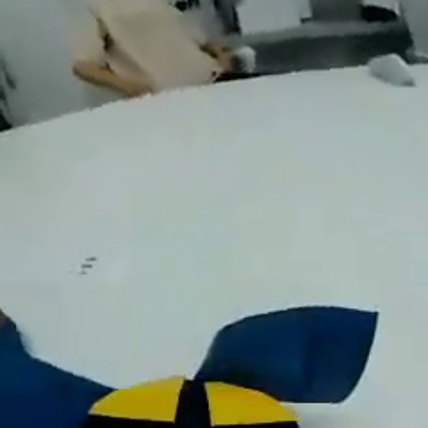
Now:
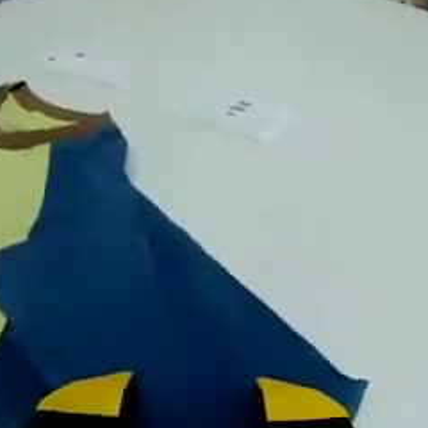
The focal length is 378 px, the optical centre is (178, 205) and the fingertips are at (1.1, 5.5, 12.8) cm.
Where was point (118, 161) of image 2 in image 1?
[20, 346]
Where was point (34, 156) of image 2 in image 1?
out of view
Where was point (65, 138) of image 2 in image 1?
out of view
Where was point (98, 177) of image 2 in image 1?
[10, 366]
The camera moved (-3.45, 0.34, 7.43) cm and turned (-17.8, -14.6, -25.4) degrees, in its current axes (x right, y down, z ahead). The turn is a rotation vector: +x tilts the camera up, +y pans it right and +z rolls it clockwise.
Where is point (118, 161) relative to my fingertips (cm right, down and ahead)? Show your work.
Same point in image 1: (20, 346)
Lens distortion: too large to triangulate
Depth by eye ≈ 26.2 cm
Right of the camera = (x − centre x) × depth / focal length = (118 − 178) × 26.2 / 378 = -4.2 cm
Down from the camera = (y − centre y) × depth / focal length = (161 − 205) × 26.2 / 378 = -3.0 cm
From the fingertips = (right, down, depth) − fingertips = (-4.2, -3.0, 26.2) − (1.1, 5.5, 12.8) = (-5.3, -8.5, 13.4) cm
Between the fingers? no
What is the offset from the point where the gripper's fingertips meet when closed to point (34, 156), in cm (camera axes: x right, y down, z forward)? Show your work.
Same point in image 1: out of view, so can't triangulate
Depth by eye ≈ 28.1 cm
Right of the camera ≈ -11.3 cm
Down from the camera ≈ -3.9 cm
From the fingertips = (right, down, depth) − fingertips = (-11.3, -3.9, 28.1) − (1.1, 5.5, 12.8) = (-12.4, -9.4, 15.3) cm
Between the fingers? no
